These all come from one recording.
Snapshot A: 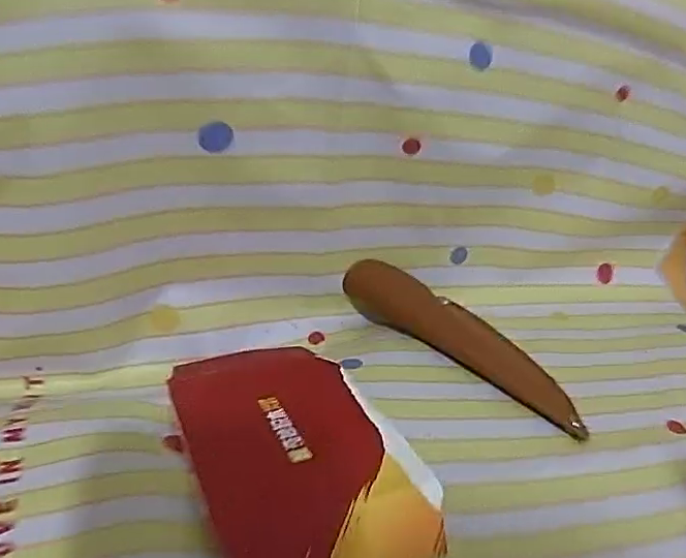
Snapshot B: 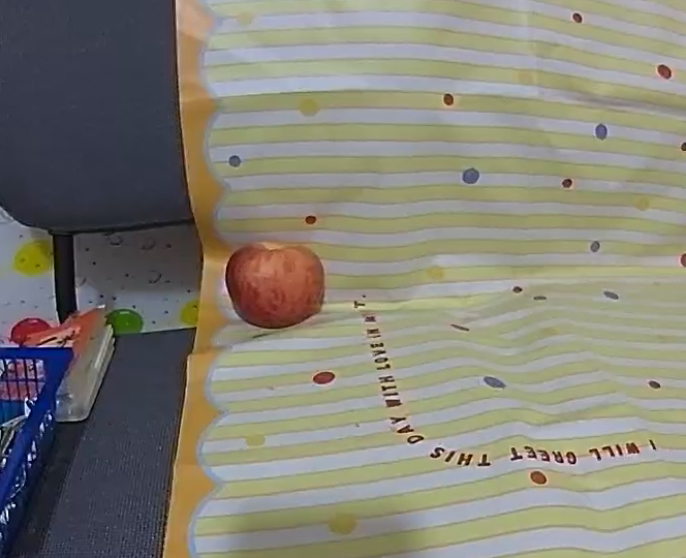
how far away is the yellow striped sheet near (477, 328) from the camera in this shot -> 509 millimetres.
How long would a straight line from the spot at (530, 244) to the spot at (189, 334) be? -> 317 millimetres.
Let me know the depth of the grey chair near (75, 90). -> 476 millimetres.
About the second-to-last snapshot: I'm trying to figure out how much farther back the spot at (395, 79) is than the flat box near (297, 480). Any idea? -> 80 millimetres.
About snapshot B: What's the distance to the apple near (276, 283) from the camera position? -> 489 millimetres.
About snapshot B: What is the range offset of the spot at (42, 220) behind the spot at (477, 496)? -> 182 millimetres.
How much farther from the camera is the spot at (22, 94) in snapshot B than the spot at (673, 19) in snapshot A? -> 144 millimetres.
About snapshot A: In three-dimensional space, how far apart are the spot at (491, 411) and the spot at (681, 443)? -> 104 millimetres.
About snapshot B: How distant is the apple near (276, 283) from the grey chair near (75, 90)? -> 233 millimetres.
